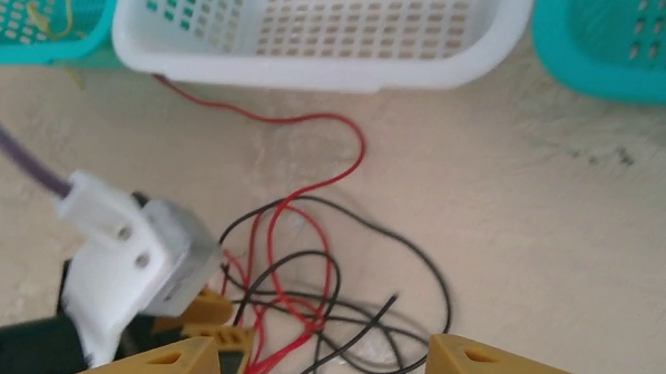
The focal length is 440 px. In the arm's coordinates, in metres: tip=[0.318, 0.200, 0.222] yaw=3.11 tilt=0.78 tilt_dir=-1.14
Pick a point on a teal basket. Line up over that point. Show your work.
Teal basket: pixel (607, 2)
Going straight down, the gripper lands at: (456, 315)
Error right in the image ≈ 0.100 m
Error up in the image ≈ 0.177 m
Image right, in the arm's axes = (cos(yaw), sin(yaw)) = (cos(3.11), sin(3.11)) = (-1.000, 0.032)
Image up, in the arm's axes = (-sin(yaw), cos(yaw)) = (-0.032, -1.000)
Move = error right × image right + error up × image up = 0.100 × (-1.000, 0.032) + 0.177 × (-0.032, -1.000) = (-0.106, -0.174) m
Goal = tip + move = (0.318, 0.200) + (-0.106, -0.174) = (0.212, 0.026) m
Length of the move = √((-0.106)² + (-0.174)²) = 0.204 m
Lined up already (within 0.02 m)? 0.204 ≥ 0.02, so no
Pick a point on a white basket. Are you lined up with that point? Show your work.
White basket: pixel (330, 11)
Going straight down, the gripper lands at: (456, 315)
Error right in the image ≈ -0.079 m
Error up in the image ≈ 0.232 m
Image right, in the arm's axes = (cos(yaw), sin(yaw)) = (cos(3.11), sin(3.11)) = (-1.000, 0.032)
Image up, in the arm's axes = (-sin(yaw), cos(yaw)) = (-0.032, -1.000)
Move = error right × image right + error up × image up = -0.079 × (-1.000, 0.032) + 0.232 × (-0.032, -1.000) = (0.072, -0.235) m
Goal = tip + move = (0.318, 0.200) + (0.072, -0.235) = (0.390, -0.035) m
Length of the move = √(0.072² + (-0.235)²) = 0.246 m
Lined up (within 0.02 m)? 0.246 ≥ 0.02, so no
